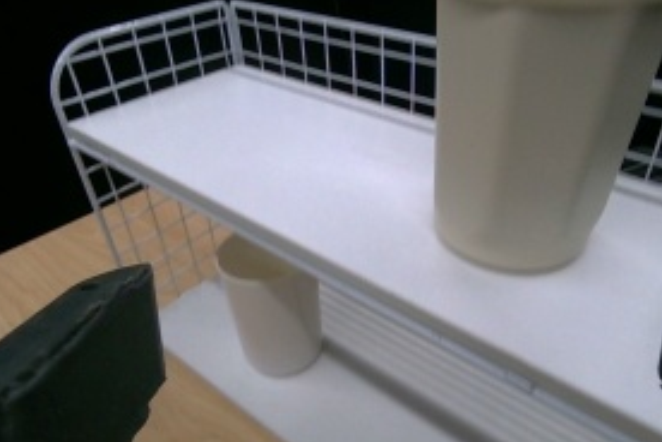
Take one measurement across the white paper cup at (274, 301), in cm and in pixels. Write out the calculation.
Real size ≈ 6.5 cm
Opposite edges: (231, 314), (318, 289)
Size in the image = √((318 − 231)² + (314 − 289)²) = 91 px
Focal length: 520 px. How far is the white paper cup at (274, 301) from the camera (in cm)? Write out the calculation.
Distance from the camera = focal length × real size / size in the image = 520 × 6.5 / 91 = 37.1 cm
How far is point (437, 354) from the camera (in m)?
0.42
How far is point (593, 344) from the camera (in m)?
0.20
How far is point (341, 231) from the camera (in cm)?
25.9
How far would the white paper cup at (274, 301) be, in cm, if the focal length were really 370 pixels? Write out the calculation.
Distance from the camera = focal length × real size / size in the image = 370 × 6.5 / 91 = 26.4 cm
